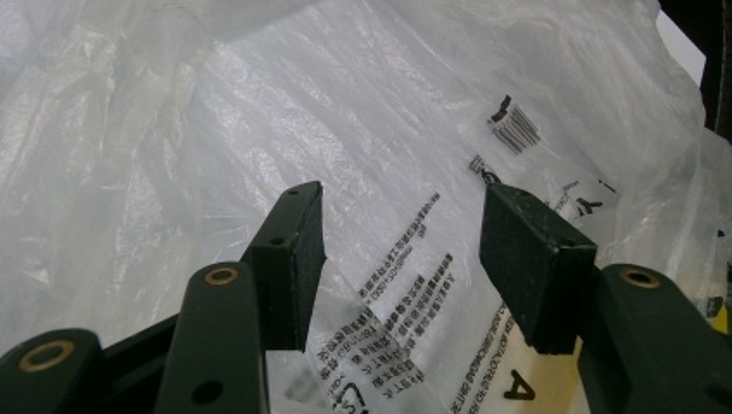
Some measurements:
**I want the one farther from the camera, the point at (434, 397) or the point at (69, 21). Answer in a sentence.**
I'd go with the point at (434, 397).

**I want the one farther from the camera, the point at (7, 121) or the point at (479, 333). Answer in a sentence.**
I'd go with the point at (479, 333).

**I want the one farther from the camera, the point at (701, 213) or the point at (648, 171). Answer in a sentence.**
I'd go with the point at (648, 171).

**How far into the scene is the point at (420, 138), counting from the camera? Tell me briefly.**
17.3 cm from the camera.

